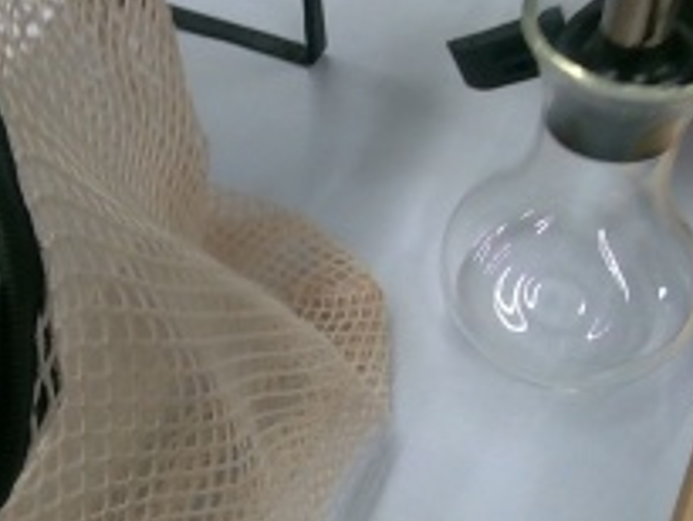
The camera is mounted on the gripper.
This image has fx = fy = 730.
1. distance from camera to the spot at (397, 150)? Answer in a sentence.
In camera coordinates, the spot at (397, 150) has a depth of 339 mm.
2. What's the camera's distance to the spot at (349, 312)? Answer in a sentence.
The spot at (349, 312) appears at a camera distance of 280 mm.
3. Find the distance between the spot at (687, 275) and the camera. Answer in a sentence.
Relative to the camera, the spot at (687, 275) sits at a depth of 264 mm.
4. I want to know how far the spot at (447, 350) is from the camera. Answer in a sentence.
Relative to the camera, the spot at (447, 350) sits at a depth of 286 mm.
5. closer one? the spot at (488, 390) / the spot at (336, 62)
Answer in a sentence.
Of the spot at (488, 390) and the spot at (336, 62), the lower depth value goes to the spot at (488, 390).
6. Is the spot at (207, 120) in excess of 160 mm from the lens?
yes
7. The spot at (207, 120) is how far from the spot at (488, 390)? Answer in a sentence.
As the crow flies, the spot at (488, 390) to the spot at (207, 120) is 189 mm.
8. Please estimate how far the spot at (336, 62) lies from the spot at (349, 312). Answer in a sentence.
The spot at (336, 62) and the spot at (349, 312) are 153 mm apart.
